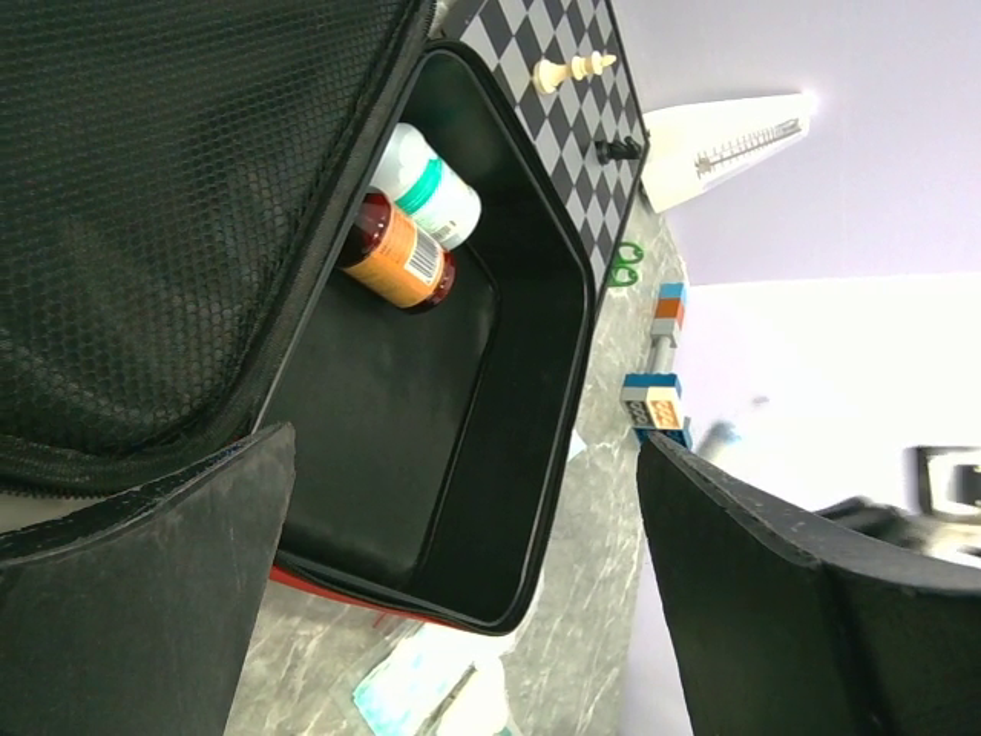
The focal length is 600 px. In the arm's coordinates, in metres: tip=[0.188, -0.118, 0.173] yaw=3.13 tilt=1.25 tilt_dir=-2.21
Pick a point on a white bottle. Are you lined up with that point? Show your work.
White bottle: pixel (417, 180)
Spot straight below the gripper: (114, 413)
Offset right in the image ≈ 0.130 m
Offset up in the image ≈ 0.118 m
Image right, in the arm's axes = (cos(yaw), sin(yaw)) = (cos(3.13), sin(3.13)) = (-1.000, 0.012)
Image up, in the arm's axes = (-sin(yaw), cos(yaw)) = (-0.012, -1.000)
Move = offset right × image right + offset up × image up = 0.130 × (-1.000, 0.012) + 0.118 × (-0.012, -1.000) = (-0.131, -0.116) m
Target = tip + move = (0.188, -0.118) + (-0.131, -0.116) = (0.057, -0.234) m
Length of the move = √((-0.131)² + (-0.116)²) = 0.175 m
Lined up (within 0.02 m)? 0.175 ≥ 0.02, so no
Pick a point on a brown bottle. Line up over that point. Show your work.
Brown bottle: pixel (387, 253)
Spot straight below the gripper: (114, 413)
Offset right in the image ≈ 0.107 m
Offset up in the image ≈ 0.075 m
Image right, in the arm's axes = (cos(yaw), sin(yaw)) = (cos(3.13), sin(3.13)) = (-1.000, 0.012)
Image up, in the arm's axes = (-sin(yaw), cos(yaw)) = (-0.012, -1.000)
Move = offset right × image right + offset up × image up = 0.107 × (-1.000, 0.012) + 0.075 × (-0.012, -1.000) = (-0.108, -0.074) m
Target = tip + move = (0.188, -0.118) + (-0.108, -0.074) = (0.080, -0.192) m
Length of the move = √((-0.108)² + (-0.074)²) = 0.131 m
Lined up to begin with (within 0.02 m)? 0.131 ≥ 0.02, so no
